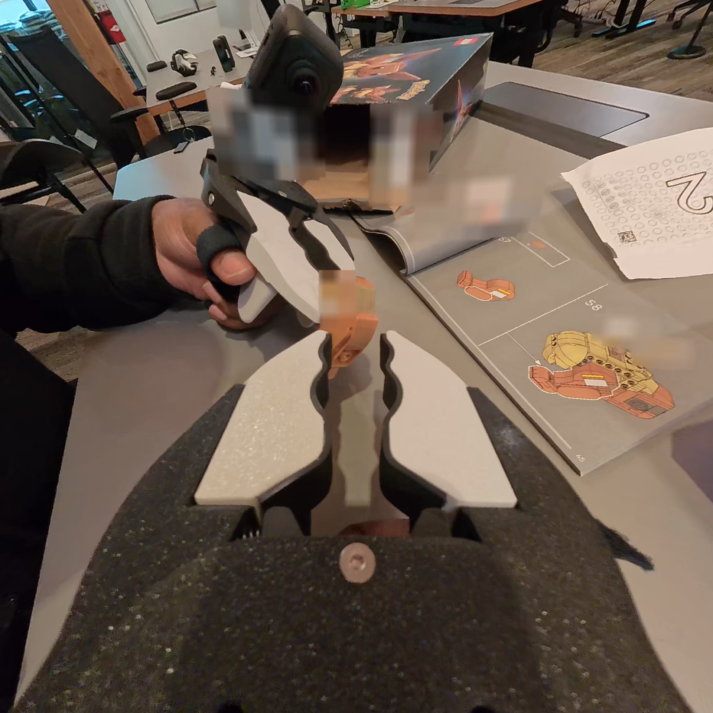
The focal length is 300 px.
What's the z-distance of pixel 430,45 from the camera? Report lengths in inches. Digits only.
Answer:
17.4
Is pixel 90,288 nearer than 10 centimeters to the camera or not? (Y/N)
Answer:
N.
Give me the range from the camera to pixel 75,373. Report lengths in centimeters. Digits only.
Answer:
140.5
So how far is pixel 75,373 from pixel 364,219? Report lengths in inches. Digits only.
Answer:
67.7
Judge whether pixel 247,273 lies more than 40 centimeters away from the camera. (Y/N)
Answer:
N.
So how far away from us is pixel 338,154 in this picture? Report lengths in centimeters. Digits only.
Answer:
45.3
